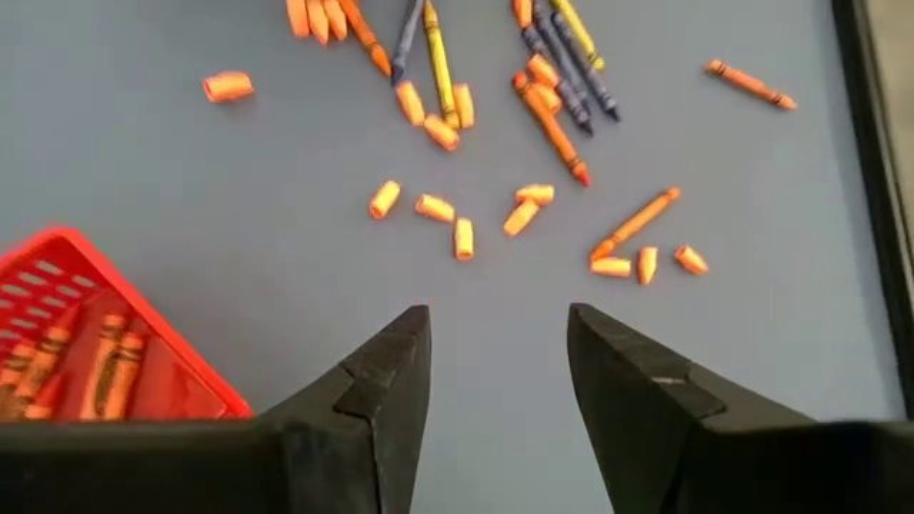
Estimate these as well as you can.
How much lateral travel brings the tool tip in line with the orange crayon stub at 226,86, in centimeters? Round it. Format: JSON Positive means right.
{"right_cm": -14}
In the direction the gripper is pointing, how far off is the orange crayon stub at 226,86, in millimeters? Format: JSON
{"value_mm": 180}
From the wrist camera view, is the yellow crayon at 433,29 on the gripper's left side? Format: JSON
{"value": true}
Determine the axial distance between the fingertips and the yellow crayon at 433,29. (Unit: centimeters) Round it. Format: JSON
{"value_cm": 24}
